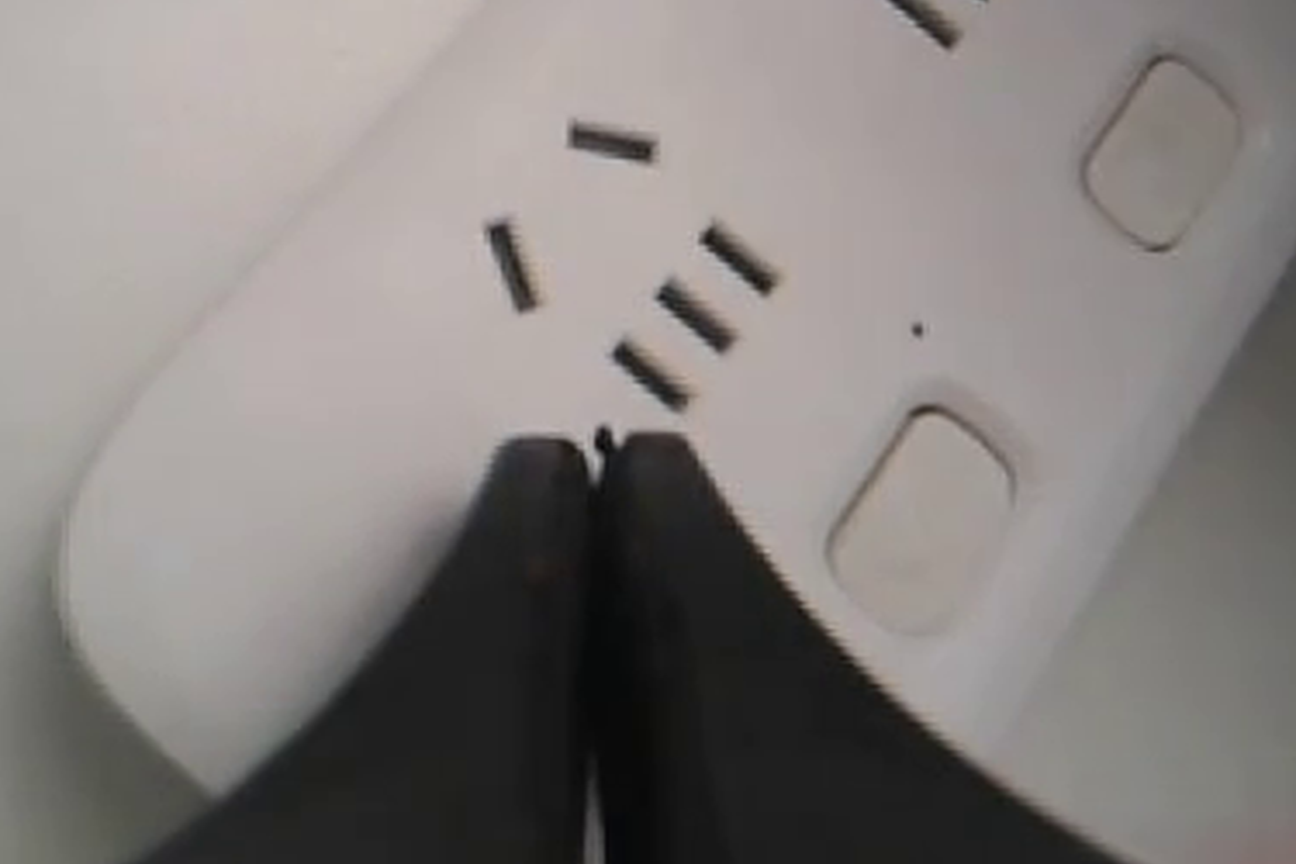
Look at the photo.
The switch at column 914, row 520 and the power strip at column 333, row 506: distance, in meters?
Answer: 0.049 meters
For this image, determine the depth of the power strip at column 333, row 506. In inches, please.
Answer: 5.1 inches
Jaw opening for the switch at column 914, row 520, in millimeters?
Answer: 12 millimeters
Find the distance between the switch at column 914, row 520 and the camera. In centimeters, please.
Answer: 14.4 centimeters
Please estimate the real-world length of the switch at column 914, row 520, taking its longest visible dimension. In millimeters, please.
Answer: 18 millimeters
